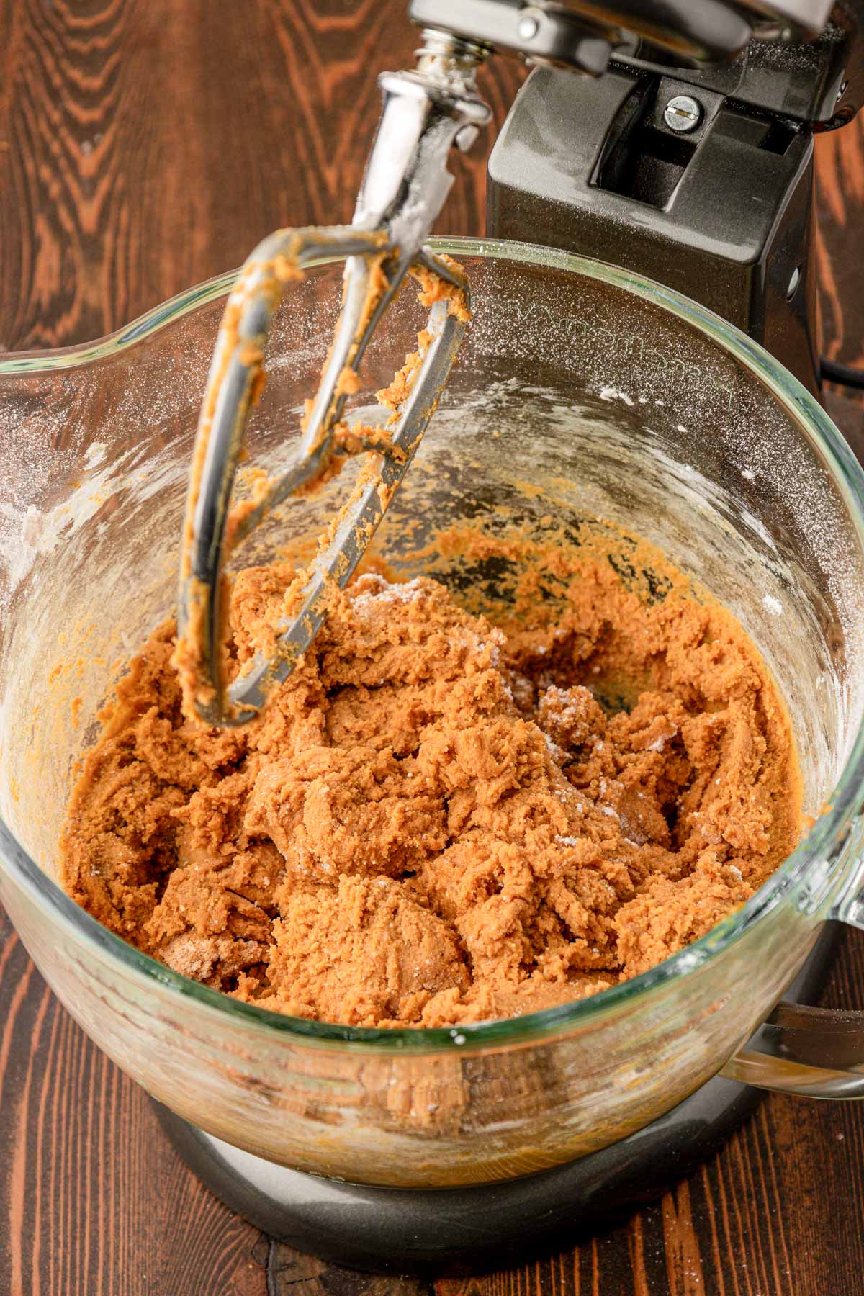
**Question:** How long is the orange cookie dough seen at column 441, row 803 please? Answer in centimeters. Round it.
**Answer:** 20 centimeters

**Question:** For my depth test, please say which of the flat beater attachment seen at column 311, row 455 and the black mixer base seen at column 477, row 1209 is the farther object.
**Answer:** The black mixer base

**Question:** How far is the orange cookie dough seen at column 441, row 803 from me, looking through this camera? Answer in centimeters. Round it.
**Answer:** 55 centimeters

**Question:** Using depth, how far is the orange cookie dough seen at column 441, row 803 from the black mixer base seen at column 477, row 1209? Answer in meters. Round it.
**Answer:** 0.11 meters

